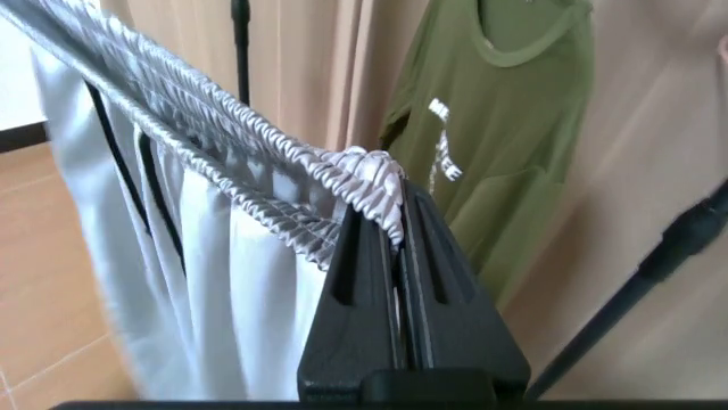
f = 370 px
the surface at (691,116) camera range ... 45 cm.
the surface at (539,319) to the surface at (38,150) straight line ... 195 cm.
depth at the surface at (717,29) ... 40 cm.
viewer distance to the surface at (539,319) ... 75 cm.
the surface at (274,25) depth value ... 75 cm.
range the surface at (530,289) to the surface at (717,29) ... 49 cm.
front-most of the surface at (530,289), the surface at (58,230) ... The surface at (530,289).
